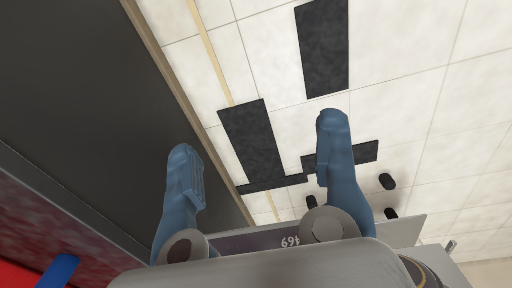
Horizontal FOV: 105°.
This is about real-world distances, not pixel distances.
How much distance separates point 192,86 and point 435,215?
2.924 m

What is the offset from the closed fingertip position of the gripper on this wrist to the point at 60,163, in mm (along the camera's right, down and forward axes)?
(-544, 57, 430)

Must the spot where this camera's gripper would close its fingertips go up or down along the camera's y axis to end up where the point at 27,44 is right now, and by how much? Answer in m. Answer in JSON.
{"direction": "up", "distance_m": 0.269}

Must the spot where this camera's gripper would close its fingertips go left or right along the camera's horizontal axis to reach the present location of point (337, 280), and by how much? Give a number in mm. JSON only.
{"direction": "right", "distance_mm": 16}

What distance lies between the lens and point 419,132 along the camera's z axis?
156.6 centimetres

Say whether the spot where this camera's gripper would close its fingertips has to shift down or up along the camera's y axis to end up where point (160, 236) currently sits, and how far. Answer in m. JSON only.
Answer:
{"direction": "down", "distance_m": 0.039}

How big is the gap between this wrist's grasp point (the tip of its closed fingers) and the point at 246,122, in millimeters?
1357

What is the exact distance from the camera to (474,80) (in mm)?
1314

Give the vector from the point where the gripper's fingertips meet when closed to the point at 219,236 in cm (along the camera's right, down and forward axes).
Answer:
(-7.0, 18.0, 25.9)

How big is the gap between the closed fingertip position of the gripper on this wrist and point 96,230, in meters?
0.710

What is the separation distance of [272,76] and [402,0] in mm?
775

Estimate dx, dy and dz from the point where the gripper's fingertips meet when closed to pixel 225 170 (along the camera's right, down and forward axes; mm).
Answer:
(-268, 236, 1627)

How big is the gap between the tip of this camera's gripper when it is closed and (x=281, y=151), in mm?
1561

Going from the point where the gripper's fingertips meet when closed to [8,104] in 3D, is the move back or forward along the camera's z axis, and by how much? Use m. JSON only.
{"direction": "forward", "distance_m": 0.353}

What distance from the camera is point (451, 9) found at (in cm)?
107.2

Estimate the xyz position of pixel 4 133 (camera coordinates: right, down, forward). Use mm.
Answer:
(-579, -24, 457)

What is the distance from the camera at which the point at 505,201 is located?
84.05 inches

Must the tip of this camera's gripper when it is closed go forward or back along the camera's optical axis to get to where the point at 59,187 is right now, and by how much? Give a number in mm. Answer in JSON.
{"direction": "forward", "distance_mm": 397}

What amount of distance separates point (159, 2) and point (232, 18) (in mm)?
383

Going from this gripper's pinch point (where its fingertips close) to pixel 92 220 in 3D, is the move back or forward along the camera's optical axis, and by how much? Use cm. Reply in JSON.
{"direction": "forward", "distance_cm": 45.8}
